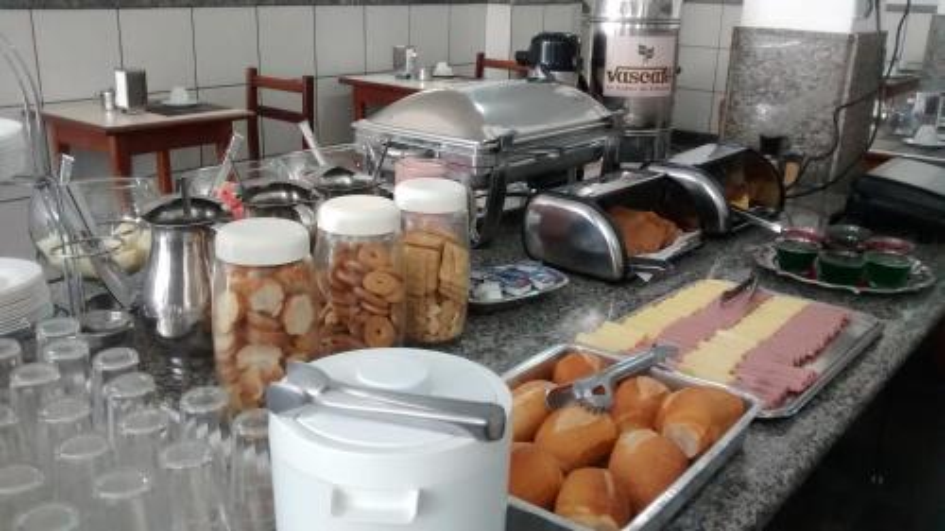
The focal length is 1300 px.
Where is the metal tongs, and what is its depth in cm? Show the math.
Position in the image: (382, 403)
Opposite edges: (269, 386), (503, 424)
Size in the image = √((503 − 269)² + (424 − 386)²) = 237 px
Actual size ≈ 24.3 cm
Distance = focal length × actual size ÷ size in the image = 1300 × 24.3 ÷ 237 = 133.3 cm
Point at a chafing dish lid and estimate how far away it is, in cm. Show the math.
Position in the image: (490, 112)
Opposite edges: (356, 123), (611, 112)
Size in the image = √((611 − 356)² + (123 − 112)²) = 255 px
Actual size ≈ 46.8 cm
Distance = focal length × actual size ÷ size in the image = 1300 × 46.8 ÷ 255 = 238.6 cm
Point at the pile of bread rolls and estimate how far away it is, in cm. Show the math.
Position in the image: (609, 443)
Opposite edges: (511, 465), (743, 412)
Size in the image = √((743 − 511)² + (465 − 412)²) = 238 px
Actual size ≈ 29.6 cm
Distance = focal length × actual size ÷ size in the image = 1300 × 29.6 ÷ 238 = 161.7 cm
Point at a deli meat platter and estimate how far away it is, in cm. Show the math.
Position in the image: (749, 341)
Opposite edges: (579, 337), (862, 352)
Size in the image = √((862 − 579)² + (352 − 337)²) = 283 px
Actual size ≈ 42.6 cm
Distance = focal length × actual size ÷ size in the image = 1300 × 42.6 ÷ 283 = 195.7 cm
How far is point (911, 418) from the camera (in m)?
3.21
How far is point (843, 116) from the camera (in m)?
2.89
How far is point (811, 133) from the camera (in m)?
2.94
